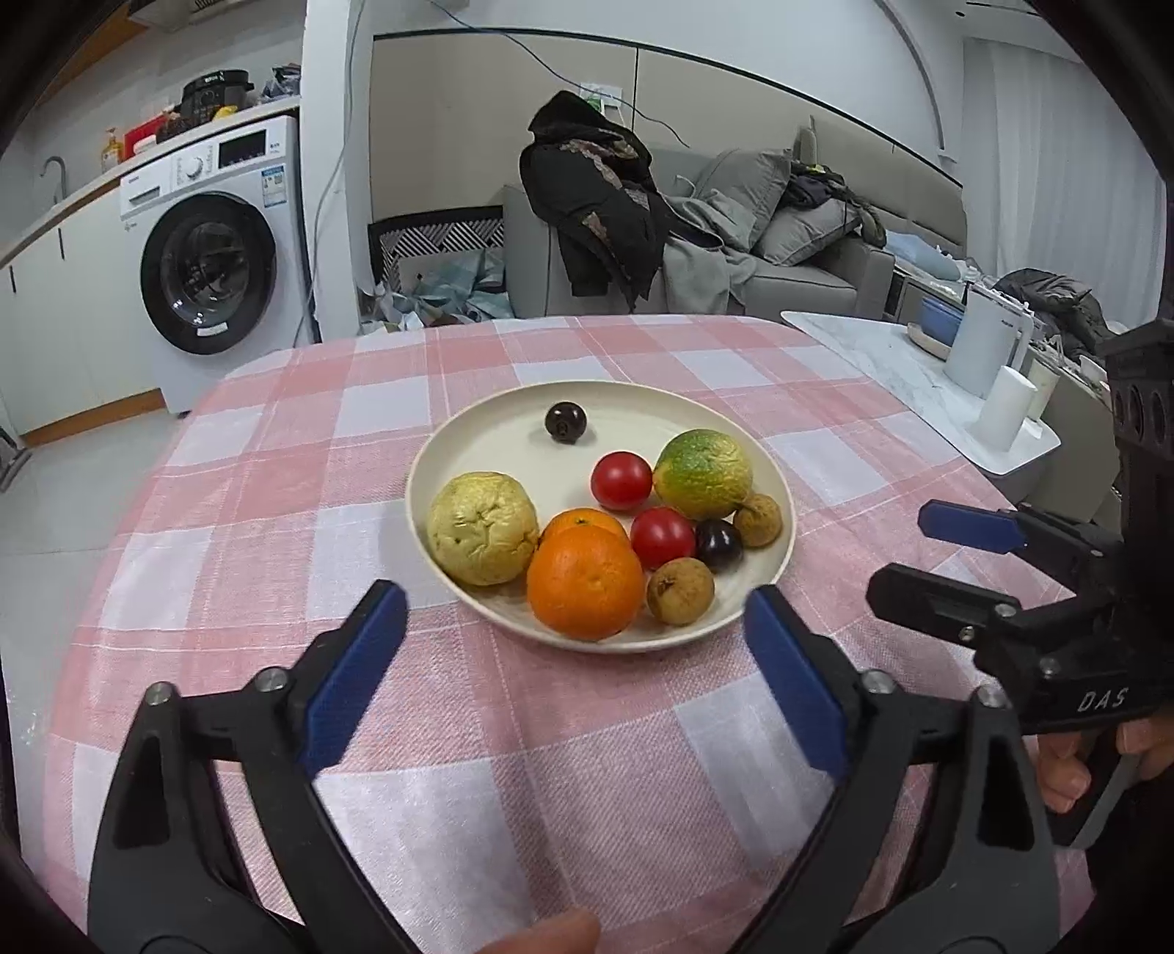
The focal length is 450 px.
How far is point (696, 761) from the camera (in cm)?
15.7
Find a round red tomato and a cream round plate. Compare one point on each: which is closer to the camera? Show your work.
Round red tomato: pixel (621, 478), depth ~ 25.9 cm
Cream round plate: pixel (503, 435), depth ~ 32.1 cm
Depths: 25.9 < 32.1
Answer: round red tomato
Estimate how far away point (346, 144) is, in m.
0.93
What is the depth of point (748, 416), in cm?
38.2
